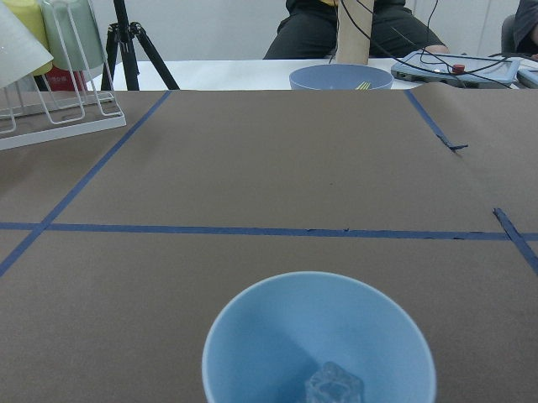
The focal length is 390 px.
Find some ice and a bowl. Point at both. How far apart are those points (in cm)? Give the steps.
Ice: pixel (331, 385), depth ≈ 17.3 cm
Bowl: pixel (299, 321), depth ≈ 17.2 cm
Offset across the image ≈ 3.2 cm
Depth offset = 17.3 − 17.2 = 0.1 cm
Total distance = √(offset across the image² + depth offset²) = √(3.2² + 0.1²) = 3.2 cm
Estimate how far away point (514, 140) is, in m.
0.47
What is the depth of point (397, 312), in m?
0.15
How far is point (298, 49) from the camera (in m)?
1.35
